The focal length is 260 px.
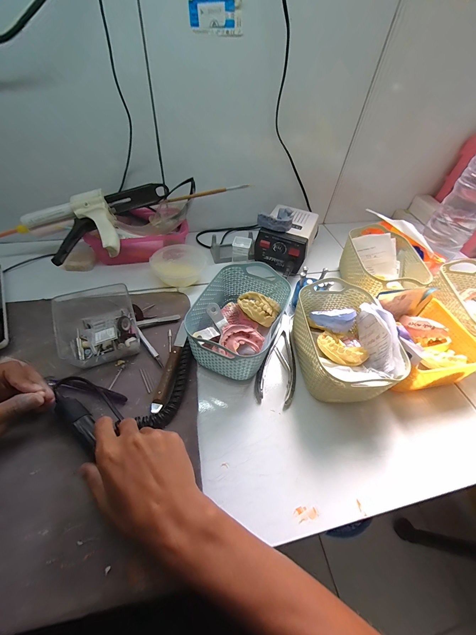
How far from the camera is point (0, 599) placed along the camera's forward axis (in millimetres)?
219

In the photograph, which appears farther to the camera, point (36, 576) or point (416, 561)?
point (416, 561)

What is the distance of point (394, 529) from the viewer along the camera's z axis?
886mm

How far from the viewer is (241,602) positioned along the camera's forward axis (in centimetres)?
20.0

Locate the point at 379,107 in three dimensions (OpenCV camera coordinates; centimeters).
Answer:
(33.4, -49.8, 60.9)

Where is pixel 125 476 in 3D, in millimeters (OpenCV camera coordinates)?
(-99, 140, 227)

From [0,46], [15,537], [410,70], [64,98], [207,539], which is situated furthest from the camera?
[410,70]

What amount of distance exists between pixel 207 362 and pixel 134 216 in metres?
0.365

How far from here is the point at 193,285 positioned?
0.495m

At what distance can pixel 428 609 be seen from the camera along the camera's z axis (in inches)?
30.41

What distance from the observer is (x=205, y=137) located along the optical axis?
485 mm

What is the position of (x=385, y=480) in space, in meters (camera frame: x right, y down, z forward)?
(0.177, 0.194, 0.307)

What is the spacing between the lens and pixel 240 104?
0.468m

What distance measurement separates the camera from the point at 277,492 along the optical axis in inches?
11.54

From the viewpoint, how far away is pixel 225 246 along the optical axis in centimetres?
58.0

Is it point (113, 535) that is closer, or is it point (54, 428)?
point (113, 535)

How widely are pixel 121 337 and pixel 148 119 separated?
35.9 centimetres

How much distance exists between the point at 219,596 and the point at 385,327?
0.325 m

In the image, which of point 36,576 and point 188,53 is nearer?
point 36,576

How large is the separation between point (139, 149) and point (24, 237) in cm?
30.3

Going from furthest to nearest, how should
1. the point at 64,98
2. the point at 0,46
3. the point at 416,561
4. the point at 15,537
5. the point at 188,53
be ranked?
the point at 416,561
the point at 64,98
the point at 188,53
the point at 0,46
the point at 15,537

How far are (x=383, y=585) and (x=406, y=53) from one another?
4.784 feet

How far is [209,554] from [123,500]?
84 mm
